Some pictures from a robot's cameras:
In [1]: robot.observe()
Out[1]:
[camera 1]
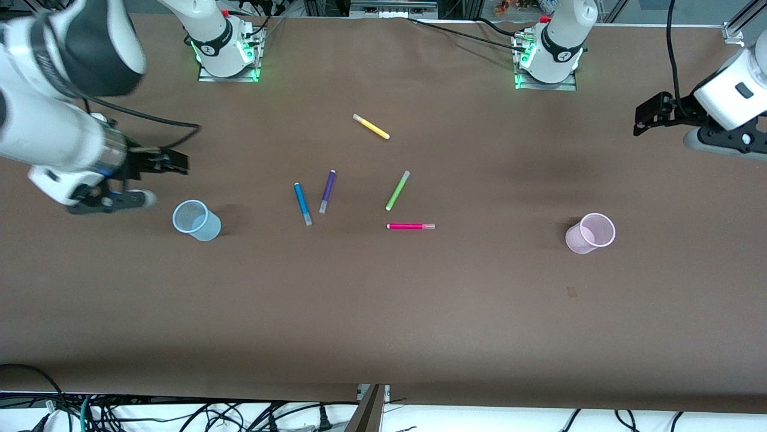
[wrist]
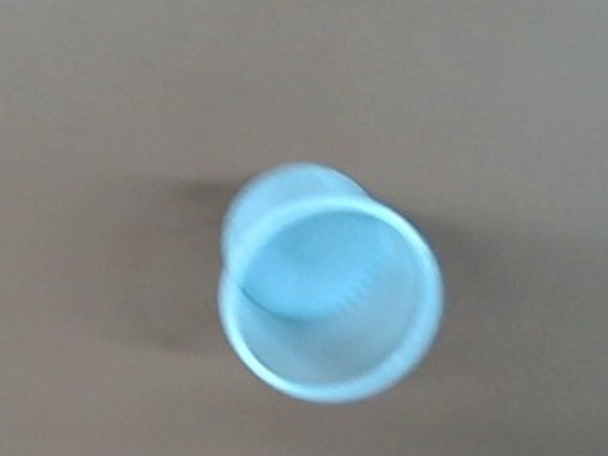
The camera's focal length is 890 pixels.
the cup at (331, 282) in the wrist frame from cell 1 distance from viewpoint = 475mm.
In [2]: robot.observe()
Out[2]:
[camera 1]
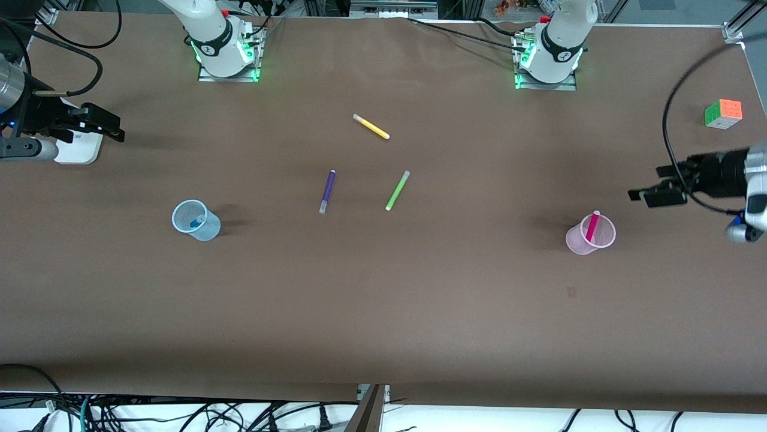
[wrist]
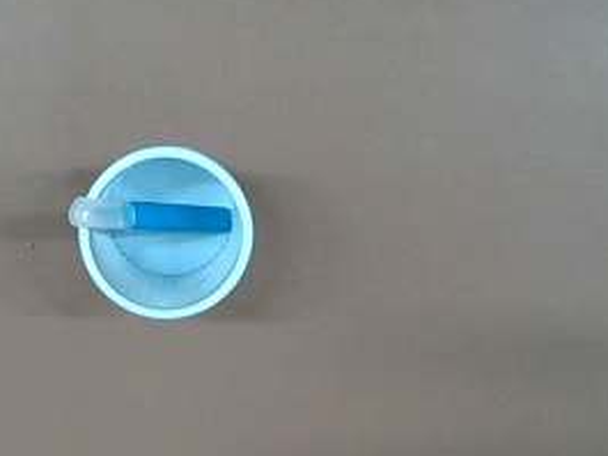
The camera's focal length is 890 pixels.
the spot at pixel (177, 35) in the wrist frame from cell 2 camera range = 545mm.
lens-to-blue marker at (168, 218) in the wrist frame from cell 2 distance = 495mm.
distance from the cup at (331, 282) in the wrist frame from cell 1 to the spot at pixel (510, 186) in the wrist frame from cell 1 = 103mm.
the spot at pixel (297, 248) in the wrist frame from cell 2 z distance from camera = 569mm.
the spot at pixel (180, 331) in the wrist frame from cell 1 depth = 475mm.
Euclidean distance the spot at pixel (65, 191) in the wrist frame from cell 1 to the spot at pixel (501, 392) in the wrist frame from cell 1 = 263mm.
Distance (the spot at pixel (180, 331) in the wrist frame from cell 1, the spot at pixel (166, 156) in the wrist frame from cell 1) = 94mm.
